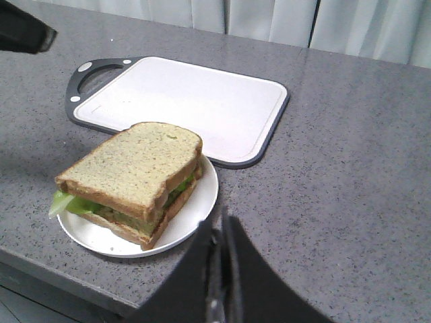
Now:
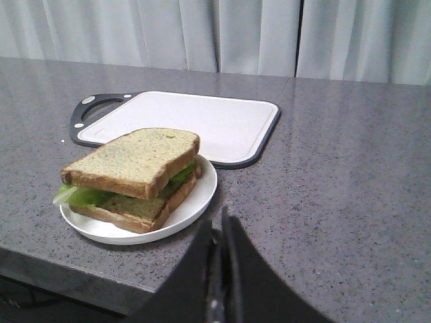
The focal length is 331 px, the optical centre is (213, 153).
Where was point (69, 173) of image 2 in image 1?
[65, 182]
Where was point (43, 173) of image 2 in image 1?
[38, 159]
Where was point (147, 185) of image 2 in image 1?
[145, 209]
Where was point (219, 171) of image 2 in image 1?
[220, 171]
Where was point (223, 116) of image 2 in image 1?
[228, 97]
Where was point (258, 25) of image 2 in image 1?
out of view
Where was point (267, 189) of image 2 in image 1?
[268, 197]
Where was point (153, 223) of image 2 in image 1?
[151, 238]
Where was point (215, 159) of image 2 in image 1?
[217, 157]
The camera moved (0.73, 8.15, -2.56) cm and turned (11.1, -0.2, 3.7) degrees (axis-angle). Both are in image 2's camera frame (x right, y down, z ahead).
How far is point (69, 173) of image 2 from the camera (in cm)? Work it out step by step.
Same point in image 1: (65, 182)
Lens distortion: small
Without the rotation = (65, 182) rotated by (-11.1, 0.2, -3.7) degrees = (65, 258)
Parallax in y = 258 - 173 = 85 px
Pixels from centre = 258 - 153 = 105 px
Depth = (focal length × move down - pixels from centre × move ahead) / parallax = (331 × 8.15 - 105 × (-2.56)) / 85 = (2697.65 - (-268.8)) / 85 = 2966.45 / 85 = 34.9 cm
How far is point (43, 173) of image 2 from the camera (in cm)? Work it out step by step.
Same point in image 1: (38, 159)
Lens distortion: small
Without the rotation = (38, 159) rotated by (-11.1, 0.2, -3.7) degrees = (38, 236)
Parallax in y = 236 - 173 = 63 px
Pixels from centre = 236 - 153 = 83 px
Depth = (focal length × move down - pixels from centre × move ahead) / parallax = (331 × 8.15 - 83 × (-2.56)) / 63 = (2697.65 - (-212.48)) / 63 = 2910.13 / 63 = 46.2 cm
